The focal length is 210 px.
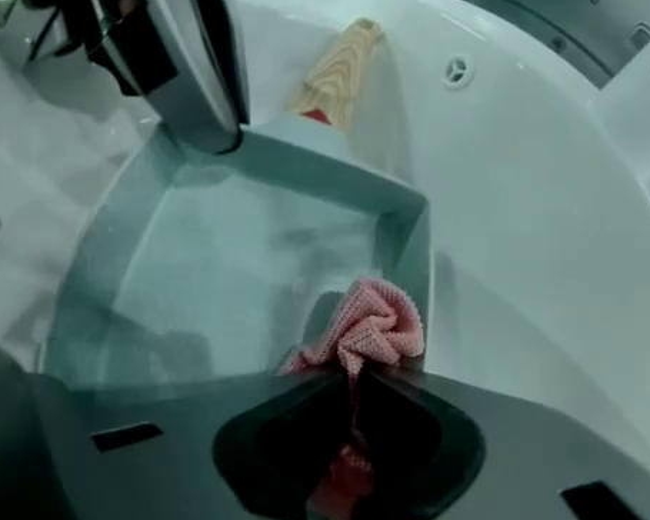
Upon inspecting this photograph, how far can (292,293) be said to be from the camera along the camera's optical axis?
118mm

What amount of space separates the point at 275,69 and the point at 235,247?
0.159 m

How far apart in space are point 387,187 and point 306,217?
52 mm

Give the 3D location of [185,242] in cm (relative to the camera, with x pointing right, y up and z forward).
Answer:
(-7.9, 1.0, 11.3)

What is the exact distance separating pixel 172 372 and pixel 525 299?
18.3 centimetres

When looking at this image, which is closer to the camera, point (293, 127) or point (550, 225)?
point (550, 225)

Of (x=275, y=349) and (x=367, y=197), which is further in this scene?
(x=367, y=197)

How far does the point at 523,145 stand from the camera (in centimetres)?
7.4

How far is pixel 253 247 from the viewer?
0.395 ft

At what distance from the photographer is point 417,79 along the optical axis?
125 millimetres

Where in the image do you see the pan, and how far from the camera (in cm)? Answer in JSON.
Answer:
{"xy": [232, 250], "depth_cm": 11.7}

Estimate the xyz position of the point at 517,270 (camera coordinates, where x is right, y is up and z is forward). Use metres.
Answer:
(0.098, -0.006, 0.084)

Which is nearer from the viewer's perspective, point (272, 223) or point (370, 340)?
point (370, 340)

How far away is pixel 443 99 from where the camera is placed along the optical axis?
11.1 centimetres

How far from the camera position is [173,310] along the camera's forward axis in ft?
0.336

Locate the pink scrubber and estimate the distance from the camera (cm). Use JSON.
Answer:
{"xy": [367, 323], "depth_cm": 10.2}

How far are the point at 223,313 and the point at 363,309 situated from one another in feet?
0.237

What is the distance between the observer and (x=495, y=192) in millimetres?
92

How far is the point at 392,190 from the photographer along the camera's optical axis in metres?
0.119
